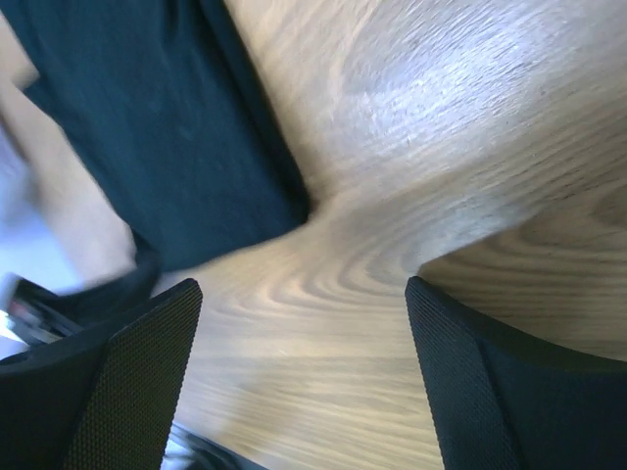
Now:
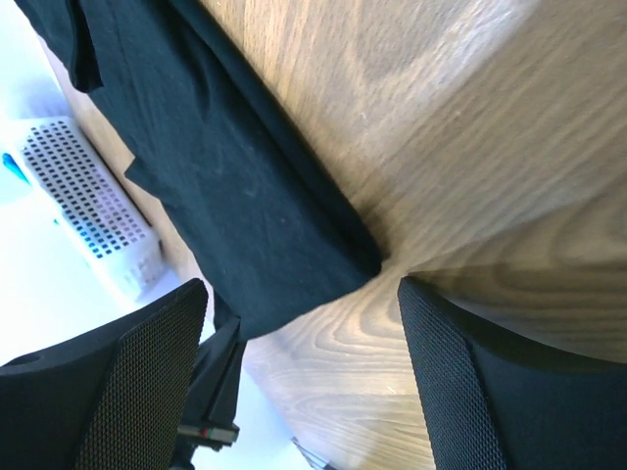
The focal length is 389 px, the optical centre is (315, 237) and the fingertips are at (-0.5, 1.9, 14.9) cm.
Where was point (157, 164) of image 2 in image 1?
[71, 86]
